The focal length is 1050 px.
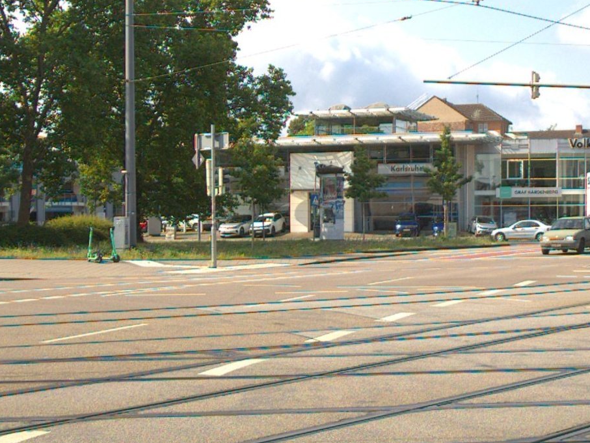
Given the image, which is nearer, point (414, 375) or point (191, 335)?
point (414, 375)

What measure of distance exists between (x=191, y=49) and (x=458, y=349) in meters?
47.6

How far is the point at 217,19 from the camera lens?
6058 centimetres

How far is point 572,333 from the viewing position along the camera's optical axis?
13637 millimetres

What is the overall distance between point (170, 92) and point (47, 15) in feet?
25.7

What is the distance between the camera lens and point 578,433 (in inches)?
293

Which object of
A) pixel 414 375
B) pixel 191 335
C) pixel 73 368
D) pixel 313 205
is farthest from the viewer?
pixel 313 205

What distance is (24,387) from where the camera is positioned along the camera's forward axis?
32.7ft

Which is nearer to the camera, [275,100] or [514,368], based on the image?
[514,368]

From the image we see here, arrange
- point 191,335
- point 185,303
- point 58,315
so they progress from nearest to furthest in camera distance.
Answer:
1. point 191,335
2. point 58,315
3. point 185,303

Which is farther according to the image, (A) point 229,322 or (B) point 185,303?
(B) point 185,303

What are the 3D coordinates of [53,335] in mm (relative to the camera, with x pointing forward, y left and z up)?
(14493, 3294, -1488)

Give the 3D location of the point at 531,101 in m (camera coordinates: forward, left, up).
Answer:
(36.57, -8.30, 3.99)

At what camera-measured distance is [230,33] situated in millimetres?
61037

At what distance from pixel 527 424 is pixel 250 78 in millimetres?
55982

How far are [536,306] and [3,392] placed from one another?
35.5 ft

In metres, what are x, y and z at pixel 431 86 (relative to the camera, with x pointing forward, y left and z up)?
(38.16, -4.98, 4.70)

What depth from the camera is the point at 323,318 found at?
1617cm

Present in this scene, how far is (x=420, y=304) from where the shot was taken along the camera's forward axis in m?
18.7

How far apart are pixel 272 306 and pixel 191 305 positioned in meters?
1.51

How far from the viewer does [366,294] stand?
21534mm

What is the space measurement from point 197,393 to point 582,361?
14.0 ft

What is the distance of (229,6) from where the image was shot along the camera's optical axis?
60.8m
